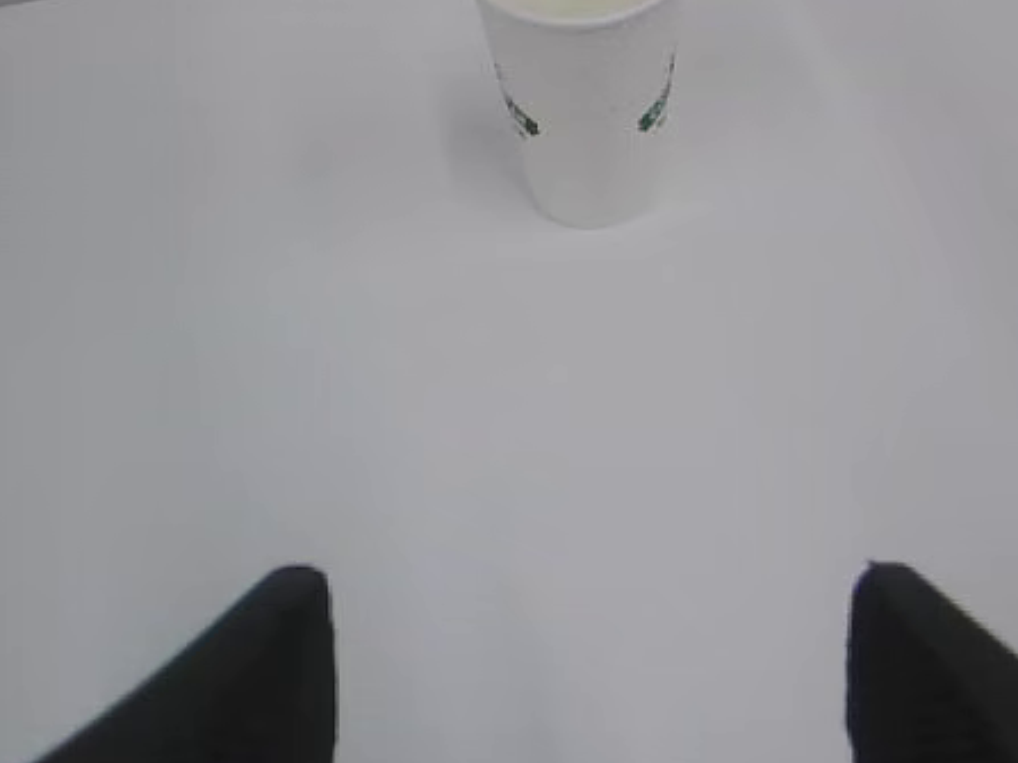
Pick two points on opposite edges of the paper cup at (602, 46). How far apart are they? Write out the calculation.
Real span ≈ 7.1 cm
Edges: (497, 79), (676, 24)
Apparent span = √((676 - 497)² + (79 - 24)²) = 187 px
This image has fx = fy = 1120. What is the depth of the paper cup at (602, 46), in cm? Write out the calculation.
Distance from the camera = focal length × real span / apparent span = 1120 × 7.1 / 187 = 42.5 cm
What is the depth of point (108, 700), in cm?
36.8
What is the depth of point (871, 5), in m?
0.561
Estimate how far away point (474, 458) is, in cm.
41.5
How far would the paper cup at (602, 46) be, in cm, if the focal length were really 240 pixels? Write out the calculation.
Distance from the camera = focal length × real span / apparent span = 240 × 7.1 / 187 = 9.1 cm
